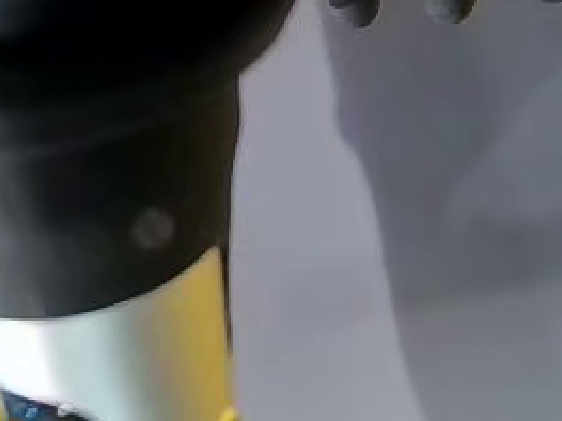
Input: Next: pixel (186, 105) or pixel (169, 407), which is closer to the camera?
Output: pixel (186, 105)
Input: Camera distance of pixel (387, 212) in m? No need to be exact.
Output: 0.88
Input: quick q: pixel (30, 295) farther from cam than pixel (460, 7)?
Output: Nope.
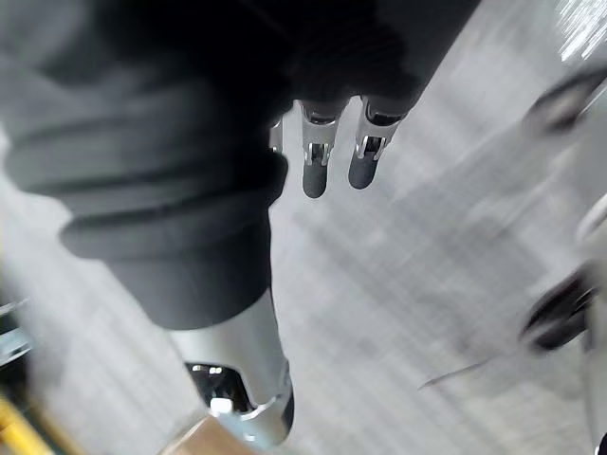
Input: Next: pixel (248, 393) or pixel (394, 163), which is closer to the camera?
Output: pixel (248, 393)
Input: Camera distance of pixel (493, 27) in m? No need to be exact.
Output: 0.41
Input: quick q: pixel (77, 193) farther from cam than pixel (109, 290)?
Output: Nope.
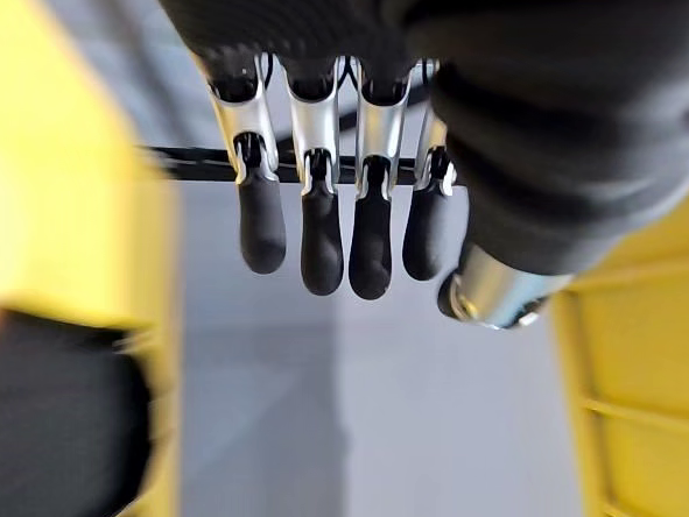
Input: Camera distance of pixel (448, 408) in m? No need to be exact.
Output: 0.79
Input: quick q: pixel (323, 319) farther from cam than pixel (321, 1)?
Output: Yep.
